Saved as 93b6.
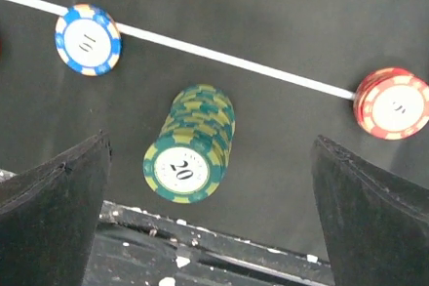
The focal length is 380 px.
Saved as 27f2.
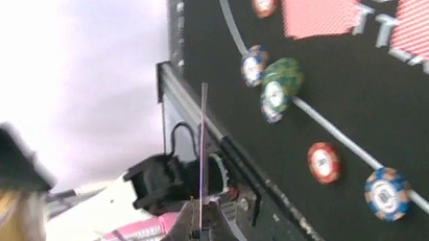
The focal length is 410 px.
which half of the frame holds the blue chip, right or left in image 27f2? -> Right.
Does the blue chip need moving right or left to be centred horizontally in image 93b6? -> Right.
